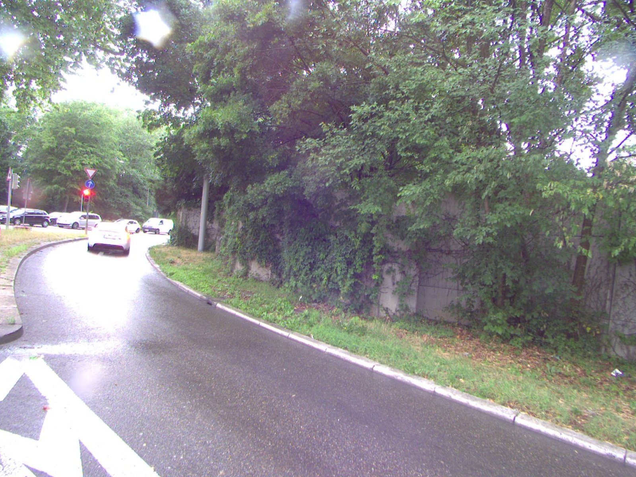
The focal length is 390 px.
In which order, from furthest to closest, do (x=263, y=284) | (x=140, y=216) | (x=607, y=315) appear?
(x=140, y=216)
(x=263, y=284)
(x=607, y=315)

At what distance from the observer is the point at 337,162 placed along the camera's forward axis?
6893mm

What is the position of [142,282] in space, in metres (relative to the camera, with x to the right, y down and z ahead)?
(-5.19, 1.26, 11.46)

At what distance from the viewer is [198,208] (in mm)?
24923

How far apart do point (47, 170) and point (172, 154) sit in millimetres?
45898

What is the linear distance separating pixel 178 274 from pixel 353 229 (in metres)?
7.57

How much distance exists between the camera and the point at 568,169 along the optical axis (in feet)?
17.5

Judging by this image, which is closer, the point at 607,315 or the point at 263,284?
the point at 607,315

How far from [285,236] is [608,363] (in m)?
9.16

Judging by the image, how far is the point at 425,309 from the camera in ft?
33.4

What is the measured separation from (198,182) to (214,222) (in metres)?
3.19

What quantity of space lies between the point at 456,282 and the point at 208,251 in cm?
1841

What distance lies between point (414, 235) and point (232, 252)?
7907 mm

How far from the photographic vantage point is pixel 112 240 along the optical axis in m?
18.5

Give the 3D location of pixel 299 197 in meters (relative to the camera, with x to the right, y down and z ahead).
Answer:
(-0.44, -0.91, 9.02)

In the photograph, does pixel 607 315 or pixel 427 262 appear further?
pixel 427 262

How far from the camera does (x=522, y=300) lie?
25.2 ft

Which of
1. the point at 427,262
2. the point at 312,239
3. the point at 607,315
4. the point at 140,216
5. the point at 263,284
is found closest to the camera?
the point at 607,315

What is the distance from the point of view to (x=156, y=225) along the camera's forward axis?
48697 mm

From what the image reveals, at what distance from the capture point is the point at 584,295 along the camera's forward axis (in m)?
7.80

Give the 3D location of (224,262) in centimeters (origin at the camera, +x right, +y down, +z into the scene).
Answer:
(-367, 89, 1524)

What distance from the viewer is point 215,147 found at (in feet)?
32.4

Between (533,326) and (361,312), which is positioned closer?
(533,326)
